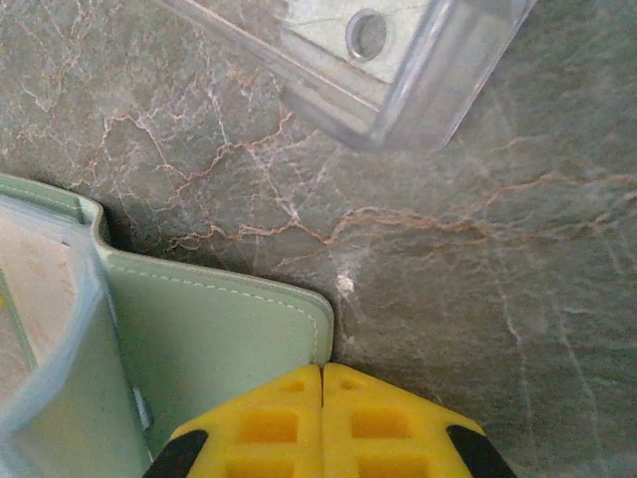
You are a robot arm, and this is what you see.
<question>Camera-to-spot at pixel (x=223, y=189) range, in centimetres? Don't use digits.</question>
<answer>Nine centimetres.</answer>
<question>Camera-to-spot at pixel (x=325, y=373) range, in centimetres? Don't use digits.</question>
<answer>Eight centimetres.</answer>
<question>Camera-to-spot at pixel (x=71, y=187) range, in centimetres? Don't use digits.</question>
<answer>Thirteen centimetres.</answer>
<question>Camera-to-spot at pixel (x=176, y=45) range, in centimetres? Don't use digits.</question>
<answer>Eight centimetres.</answer>
